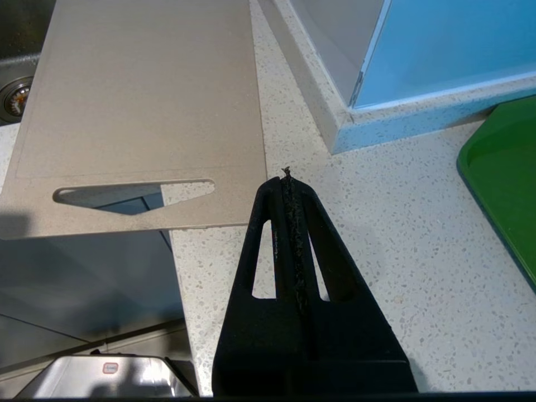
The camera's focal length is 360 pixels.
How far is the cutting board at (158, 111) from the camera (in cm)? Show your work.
True size ≈ 25.5 cm
Endpoints: (22, 120), (259, 106)
Size in the image = sqrt((259 - 22)^2 + (120 - 106)^2) = 237 px
Distance from the camera = focal length * true size / size in the image = 360 * 25.5 / 237 = 38.7 cm
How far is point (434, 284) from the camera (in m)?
0.308
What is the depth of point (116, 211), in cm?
36.8
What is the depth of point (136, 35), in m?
0.446
